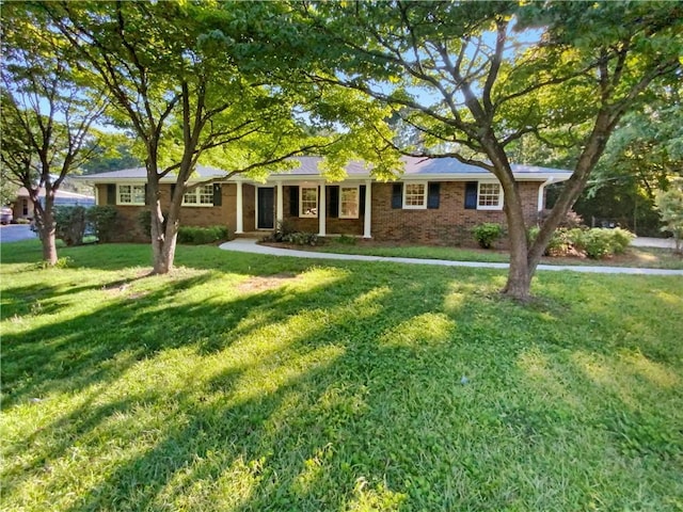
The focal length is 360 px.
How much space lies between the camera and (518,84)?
192 inches

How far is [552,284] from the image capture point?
7.08m

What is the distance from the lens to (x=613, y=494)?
223cm

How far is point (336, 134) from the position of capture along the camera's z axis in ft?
26.7

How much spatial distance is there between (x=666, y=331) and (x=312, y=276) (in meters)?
5.64

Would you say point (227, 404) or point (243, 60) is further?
point (243, 60)

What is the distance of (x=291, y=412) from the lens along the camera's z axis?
295 centimetres

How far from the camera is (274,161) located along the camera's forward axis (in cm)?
809

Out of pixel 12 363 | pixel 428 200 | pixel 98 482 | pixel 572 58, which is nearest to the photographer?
pixel 98 482

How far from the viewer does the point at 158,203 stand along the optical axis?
25.2 feet

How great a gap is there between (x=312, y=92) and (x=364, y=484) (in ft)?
20.0

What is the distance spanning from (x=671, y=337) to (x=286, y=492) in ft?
16.9

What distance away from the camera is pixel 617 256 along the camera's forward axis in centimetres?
1102

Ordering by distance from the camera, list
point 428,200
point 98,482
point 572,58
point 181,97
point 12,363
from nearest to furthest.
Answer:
point 98,482 < point 12,363 < point 572,58 < point 181,97 < point 428,200

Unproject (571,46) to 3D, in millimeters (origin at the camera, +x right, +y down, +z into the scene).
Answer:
(2558, -2332, 4043)

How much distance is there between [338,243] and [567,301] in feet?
26.0

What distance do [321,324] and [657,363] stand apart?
149 inches

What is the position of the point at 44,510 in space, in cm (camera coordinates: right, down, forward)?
(-173, 148, 212)

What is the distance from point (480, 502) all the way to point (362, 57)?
450 cm

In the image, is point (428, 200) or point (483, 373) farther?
point (428, 200)

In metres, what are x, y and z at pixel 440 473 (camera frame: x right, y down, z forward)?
(0.64, 1.40, 2.35)

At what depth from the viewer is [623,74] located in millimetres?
5078

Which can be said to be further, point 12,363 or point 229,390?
point 12,363
